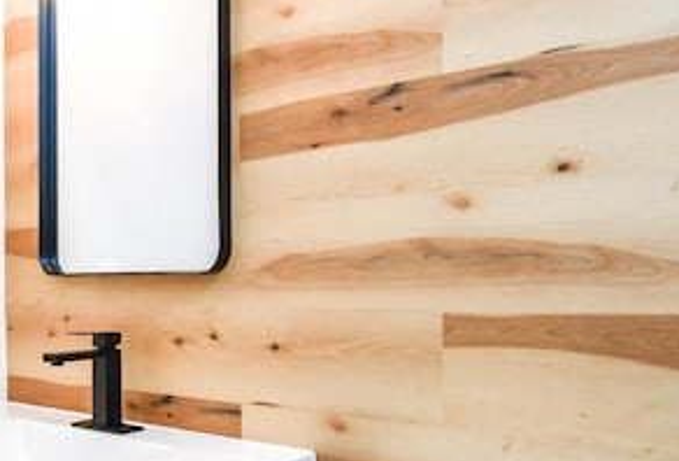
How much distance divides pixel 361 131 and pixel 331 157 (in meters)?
0.07

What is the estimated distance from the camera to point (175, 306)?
1.45m

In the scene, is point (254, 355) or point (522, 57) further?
point (254, 355)

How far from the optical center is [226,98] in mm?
1361

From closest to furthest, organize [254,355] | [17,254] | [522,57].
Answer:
[522,57] < [254,355] < [17,254]

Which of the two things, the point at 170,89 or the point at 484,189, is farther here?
the point at 170,89

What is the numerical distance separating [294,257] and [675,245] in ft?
1.87

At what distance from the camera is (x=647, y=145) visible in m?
0.99

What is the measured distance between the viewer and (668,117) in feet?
3.21

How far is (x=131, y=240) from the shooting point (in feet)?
4.89

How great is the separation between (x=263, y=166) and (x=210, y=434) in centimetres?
48

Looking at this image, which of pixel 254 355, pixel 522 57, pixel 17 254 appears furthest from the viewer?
pixel 17 254

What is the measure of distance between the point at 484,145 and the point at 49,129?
0.96 m

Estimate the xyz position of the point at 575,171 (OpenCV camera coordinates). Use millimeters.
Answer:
(299, -77, 1043)

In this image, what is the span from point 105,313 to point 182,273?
0.81ft

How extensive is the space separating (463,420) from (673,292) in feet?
1.08

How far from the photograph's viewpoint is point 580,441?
41.0 inches

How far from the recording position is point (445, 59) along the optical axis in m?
1.15

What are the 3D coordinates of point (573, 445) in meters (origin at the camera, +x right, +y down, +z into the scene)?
(0.29, 0.27, 1.05)

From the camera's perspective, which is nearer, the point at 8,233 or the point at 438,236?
the point at 438,236

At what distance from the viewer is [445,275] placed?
1144 millimetres

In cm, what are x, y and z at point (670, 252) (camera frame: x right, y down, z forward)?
(39, 3, 98)

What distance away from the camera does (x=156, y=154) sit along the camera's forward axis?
1.45 m
